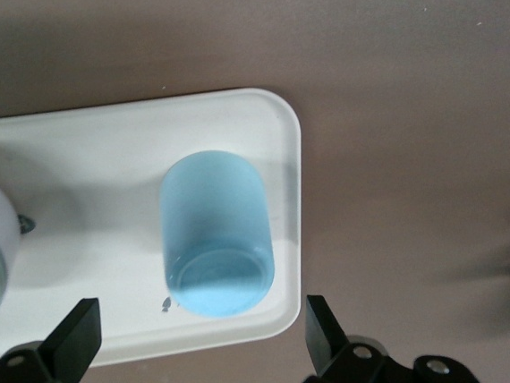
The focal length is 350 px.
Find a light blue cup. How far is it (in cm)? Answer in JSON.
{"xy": [218, 255], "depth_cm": 16.5}
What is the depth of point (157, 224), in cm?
25.4
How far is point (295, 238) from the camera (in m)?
0.272
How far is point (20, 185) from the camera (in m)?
0.229
